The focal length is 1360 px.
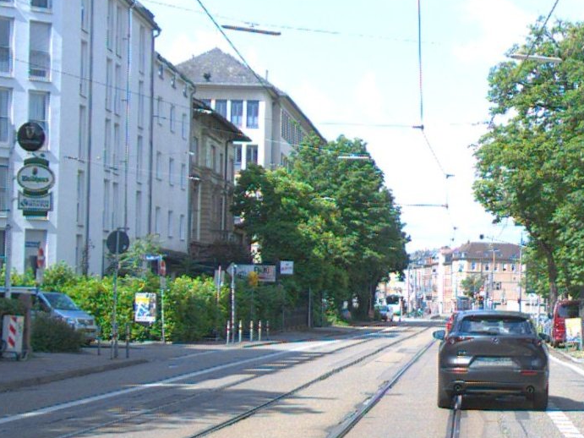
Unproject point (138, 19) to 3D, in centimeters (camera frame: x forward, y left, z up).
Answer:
(7168, 760, 953)

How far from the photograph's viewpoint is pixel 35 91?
5822cm

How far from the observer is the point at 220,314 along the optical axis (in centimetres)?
5924

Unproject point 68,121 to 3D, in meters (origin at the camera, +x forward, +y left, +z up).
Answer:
(59.80, 9.24, 3.86)

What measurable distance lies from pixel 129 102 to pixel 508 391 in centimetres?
5163

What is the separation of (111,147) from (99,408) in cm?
4632

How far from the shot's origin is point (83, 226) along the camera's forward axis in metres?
62.3

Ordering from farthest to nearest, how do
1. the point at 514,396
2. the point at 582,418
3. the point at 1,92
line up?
1. the point at 1,92
2. the point at 514,396
3. the point at 582,418

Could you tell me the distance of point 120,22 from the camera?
6860 cm

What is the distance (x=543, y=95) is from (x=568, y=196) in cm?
643

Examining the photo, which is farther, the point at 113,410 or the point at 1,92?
the point at 1,92

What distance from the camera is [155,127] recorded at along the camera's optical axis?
7564 cm

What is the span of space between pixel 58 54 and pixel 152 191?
1737 cm

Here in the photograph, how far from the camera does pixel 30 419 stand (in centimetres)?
1928

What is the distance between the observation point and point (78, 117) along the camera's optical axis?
6116 centimetres

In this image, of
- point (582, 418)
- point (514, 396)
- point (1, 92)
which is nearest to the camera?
point (582, 418)

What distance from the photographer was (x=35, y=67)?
192ft

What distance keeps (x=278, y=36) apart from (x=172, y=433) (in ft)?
80.0

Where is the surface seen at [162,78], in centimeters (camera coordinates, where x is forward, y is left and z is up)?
(7777, 698, 735)

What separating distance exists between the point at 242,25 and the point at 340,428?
23.4m

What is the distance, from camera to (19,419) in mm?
19181
